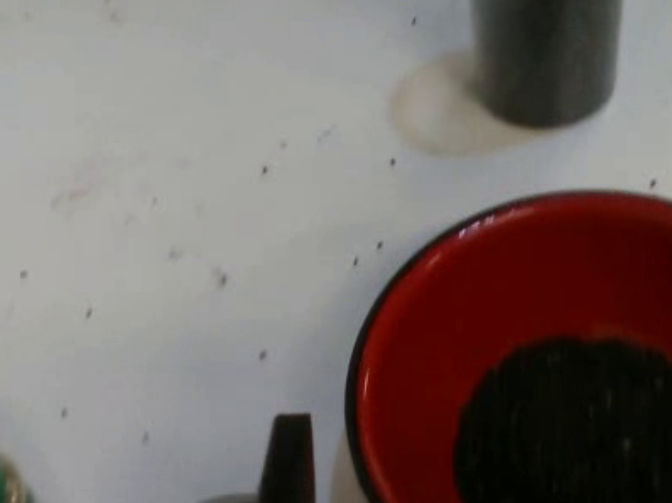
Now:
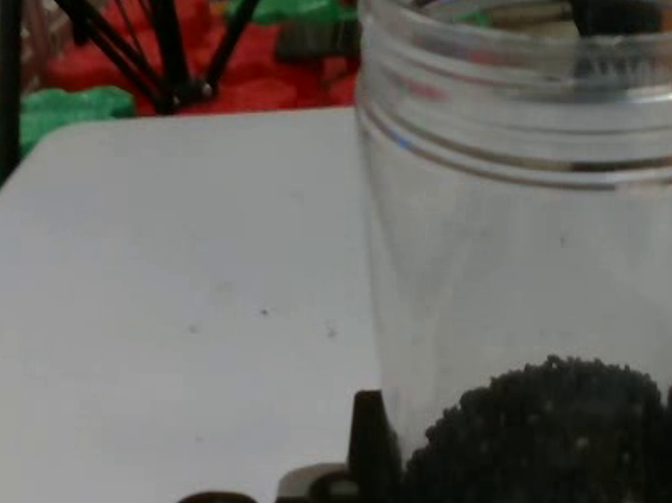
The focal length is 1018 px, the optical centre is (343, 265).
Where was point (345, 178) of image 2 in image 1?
out of view
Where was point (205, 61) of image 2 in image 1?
out of view
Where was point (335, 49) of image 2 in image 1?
out of view
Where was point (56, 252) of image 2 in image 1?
out of view
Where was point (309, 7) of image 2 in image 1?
out of view
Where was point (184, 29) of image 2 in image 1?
out of view
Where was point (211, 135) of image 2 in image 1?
out of view
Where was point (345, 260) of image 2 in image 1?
out of view
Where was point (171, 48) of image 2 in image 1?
out of view
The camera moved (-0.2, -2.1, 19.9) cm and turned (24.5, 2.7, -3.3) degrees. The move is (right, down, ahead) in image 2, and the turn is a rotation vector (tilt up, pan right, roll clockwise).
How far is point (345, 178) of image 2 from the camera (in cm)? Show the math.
In image 1: out of view, so can't triangulate
Depth by eye: about 63.3 cm
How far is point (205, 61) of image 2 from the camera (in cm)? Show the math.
In image 1: out of view, so can't triangulate
Depth by eye: about 100.1 cm
